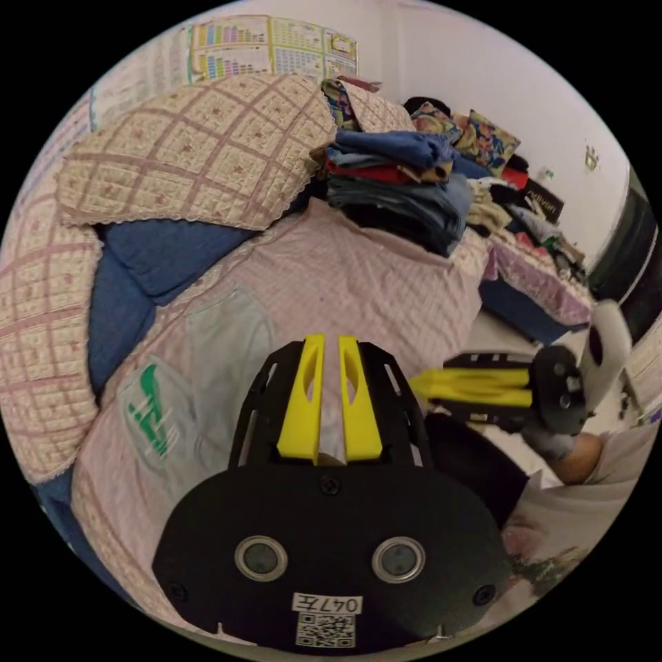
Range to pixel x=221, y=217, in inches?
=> Pixel x=221, y=217 has a depth from the camera of 20.7 inches.
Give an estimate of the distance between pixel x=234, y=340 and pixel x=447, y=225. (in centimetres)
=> Between pixel x=234, y=340 and pixel x=447, y=225, the distance is 74.0 centimetres.
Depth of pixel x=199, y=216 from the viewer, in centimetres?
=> In camera coordinates, pixel x=199, y=216 has a depth of 46.9 centimetres.
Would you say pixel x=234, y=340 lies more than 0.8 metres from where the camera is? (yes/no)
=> no
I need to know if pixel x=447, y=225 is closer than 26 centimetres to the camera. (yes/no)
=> no
